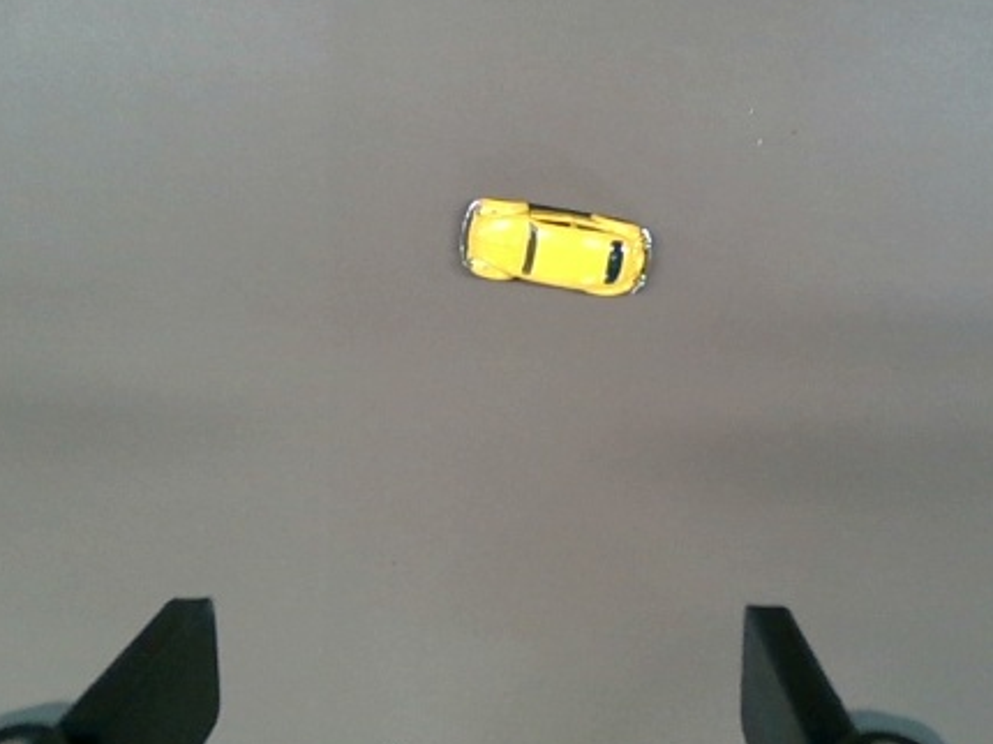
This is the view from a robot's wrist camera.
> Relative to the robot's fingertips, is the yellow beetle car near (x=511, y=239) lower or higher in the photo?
higher
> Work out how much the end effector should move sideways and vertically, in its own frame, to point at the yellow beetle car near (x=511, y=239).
0.6 centimeters left, 5.3 centimeters up
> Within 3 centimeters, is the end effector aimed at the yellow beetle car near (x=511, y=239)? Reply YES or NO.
NO
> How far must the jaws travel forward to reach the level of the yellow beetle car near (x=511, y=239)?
36.5 centimeters
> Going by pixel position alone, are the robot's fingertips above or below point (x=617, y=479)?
below
